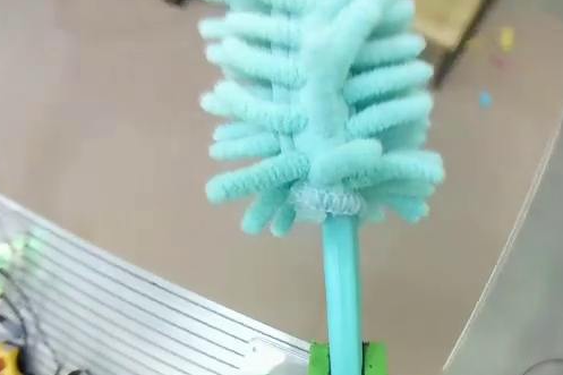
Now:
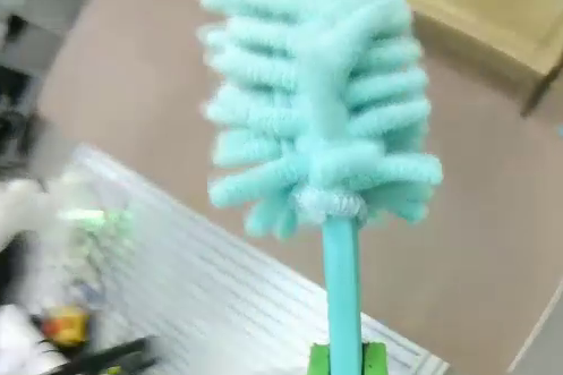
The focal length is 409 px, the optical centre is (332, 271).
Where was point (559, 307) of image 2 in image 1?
[507, 262]
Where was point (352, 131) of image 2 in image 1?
moved
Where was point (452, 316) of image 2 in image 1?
[375, 326]
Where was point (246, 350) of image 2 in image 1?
[174, 370]
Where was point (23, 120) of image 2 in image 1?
out of view
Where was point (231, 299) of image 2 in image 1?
[149, 320]
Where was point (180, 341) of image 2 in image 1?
[109, 368]
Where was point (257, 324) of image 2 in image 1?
[179, 343]
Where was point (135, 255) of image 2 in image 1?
[49, 285]
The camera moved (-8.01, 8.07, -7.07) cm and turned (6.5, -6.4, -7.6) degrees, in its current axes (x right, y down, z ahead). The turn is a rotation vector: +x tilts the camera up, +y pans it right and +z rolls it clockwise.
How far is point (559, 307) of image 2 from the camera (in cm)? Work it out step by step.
Same point in image 1: (507, 262)
Lens distortion: too large to triangulate
Depth ≈ 138.3 cm
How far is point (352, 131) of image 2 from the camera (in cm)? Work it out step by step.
Same point in image 1: it moved, so can't triangulate
Depth ≈ 10.0 cm
